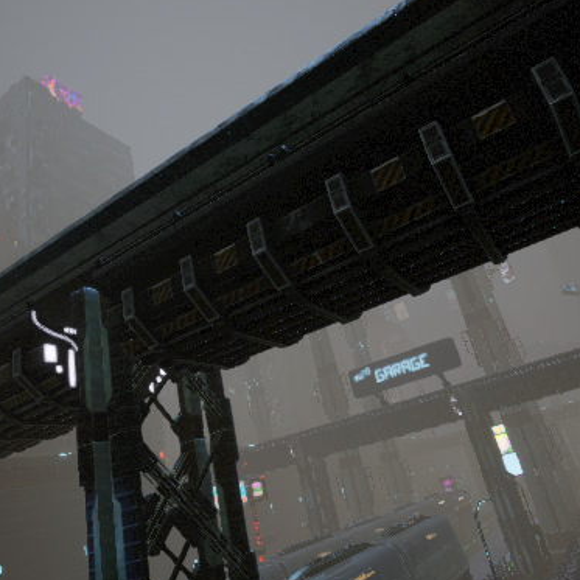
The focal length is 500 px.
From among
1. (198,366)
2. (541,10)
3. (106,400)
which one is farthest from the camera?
(198,366)

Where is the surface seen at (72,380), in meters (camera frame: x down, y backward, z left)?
(1.76, -9.66, 4.25)

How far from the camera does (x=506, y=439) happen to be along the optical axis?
32173mm

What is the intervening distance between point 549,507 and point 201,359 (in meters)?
39.6

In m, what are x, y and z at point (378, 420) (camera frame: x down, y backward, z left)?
(9.53, -36.31, -6.44)

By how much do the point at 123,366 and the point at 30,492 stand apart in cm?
3099

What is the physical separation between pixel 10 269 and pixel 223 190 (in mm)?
4142

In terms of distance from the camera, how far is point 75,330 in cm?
1017

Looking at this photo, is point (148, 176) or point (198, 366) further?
point (198, 366)

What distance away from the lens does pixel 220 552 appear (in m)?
9.11

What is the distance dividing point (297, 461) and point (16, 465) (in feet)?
66.2

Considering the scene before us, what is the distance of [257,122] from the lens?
6672 millimetres

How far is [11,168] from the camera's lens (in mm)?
57974

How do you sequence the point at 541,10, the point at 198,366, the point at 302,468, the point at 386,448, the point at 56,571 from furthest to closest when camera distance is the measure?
the point at 386,448, the point at 302,468, the point at 56,571, the point at 198,366, the point at 541,10

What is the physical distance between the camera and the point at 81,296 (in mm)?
9735

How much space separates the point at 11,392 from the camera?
10.0 meters

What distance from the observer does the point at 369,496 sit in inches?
1807

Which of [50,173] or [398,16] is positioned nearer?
[398,16]

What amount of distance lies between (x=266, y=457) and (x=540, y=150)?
126 ft

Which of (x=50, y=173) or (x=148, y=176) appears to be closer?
(x=148, y=176)

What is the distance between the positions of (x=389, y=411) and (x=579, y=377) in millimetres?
12302

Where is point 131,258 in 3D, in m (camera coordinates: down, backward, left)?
(-0.51, -8.25, 2.64)

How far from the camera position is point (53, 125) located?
213 feet
